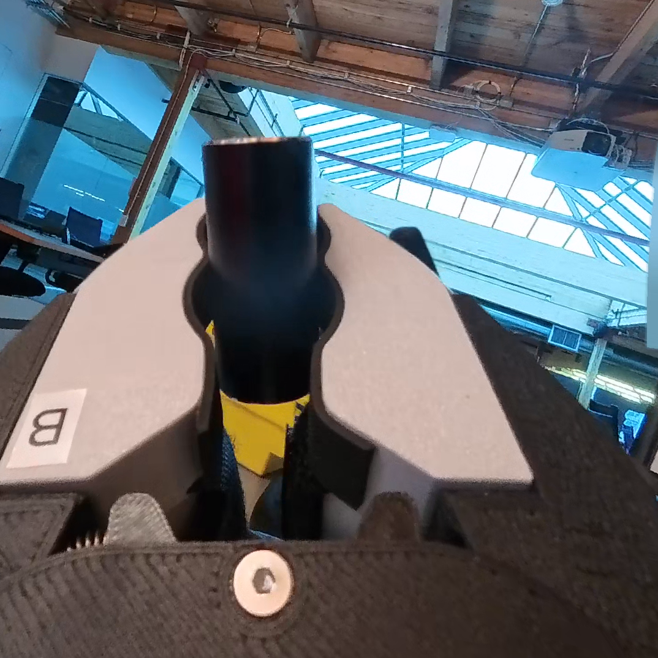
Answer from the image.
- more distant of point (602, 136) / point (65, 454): point (602, 136)
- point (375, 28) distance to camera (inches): 161.1
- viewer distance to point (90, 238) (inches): 157.5
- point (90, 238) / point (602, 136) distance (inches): 157.5
